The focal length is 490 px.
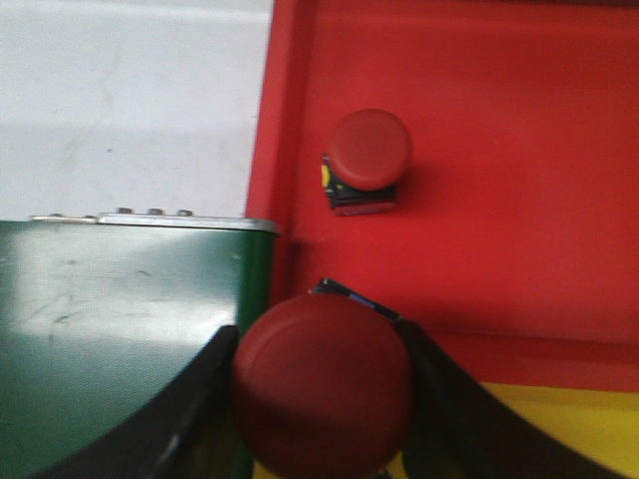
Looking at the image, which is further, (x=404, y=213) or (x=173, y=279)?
(x=404, y=213)

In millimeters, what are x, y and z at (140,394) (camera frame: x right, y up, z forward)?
(-74, -70, 207)

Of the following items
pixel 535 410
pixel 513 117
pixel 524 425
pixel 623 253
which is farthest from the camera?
pixel 513 117

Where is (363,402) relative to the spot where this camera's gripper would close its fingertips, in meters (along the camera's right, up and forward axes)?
(0.006, 0.000, -0.028)

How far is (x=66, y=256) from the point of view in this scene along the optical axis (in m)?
0.22

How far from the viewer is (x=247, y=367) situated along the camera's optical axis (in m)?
0.09

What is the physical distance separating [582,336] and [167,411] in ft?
0.85

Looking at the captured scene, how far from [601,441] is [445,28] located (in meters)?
0.26

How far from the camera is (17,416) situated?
0.677 ft

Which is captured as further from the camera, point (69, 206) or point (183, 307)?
point (69, 206)

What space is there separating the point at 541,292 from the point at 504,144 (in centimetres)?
9.1

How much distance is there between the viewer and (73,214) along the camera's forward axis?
0.959 feet

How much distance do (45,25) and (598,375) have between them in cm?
38.7

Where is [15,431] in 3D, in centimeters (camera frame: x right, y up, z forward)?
(-12.5, -8.4, 20.5)

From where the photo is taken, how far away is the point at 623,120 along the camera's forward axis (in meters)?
0.30

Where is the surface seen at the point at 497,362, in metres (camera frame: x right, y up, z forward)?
(0.089, -0.066, 0.243)

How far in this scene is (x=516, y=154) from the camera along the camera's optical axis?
30.0cm

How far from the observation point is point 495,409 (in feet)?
0.26

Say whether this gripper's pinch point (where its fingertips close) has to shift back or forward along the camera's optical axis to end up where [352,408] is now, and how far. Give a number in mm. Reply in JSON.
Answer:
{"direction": "back", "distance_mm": 28}

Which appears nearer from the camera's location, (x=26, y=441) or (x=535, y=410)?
(x=26, y=441)

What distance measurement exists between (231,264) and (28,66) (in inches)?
8.61

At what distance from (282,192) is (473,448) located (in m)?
0.21

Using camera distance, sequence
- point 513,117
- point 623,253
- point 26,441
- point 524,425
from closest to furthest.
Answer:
point 524,425, point 26,441, point 623,253, point 513,117

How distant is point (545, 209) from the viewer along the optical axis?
292 mm

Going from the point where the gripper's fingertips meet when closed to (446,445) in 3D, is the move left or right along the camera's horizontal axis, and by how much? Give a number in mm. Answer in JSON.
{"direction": "right", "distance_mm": 17}

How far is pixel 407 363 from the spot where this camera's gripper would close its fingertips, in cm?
2.6

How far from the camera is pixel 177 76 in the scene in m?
0.32
